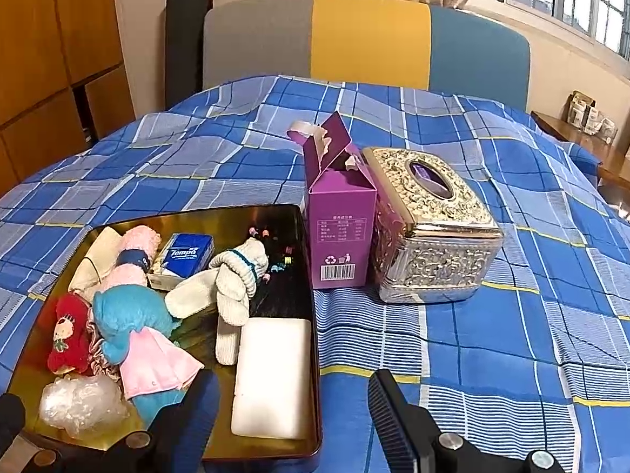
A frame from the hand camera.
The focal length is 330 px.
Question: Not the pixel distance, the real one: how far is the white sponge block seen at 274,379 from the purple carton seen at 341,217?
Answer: 0.149 m

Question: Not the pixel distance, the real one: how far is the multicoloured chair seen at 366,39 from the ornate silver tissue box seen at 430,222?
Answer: 0.903 m

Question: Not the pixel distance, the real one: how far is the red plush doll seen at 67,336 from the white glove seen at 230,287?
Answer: 0.169 m

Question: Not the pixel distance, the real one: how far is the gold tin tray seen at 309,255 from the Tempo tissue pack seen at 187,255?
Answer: 0.131 m

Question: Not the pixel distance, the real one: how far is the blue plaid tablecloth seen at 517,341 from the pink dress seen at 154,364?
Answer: 0.354 m

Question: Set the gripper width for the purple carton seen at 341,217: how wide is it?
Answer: 0.064 m

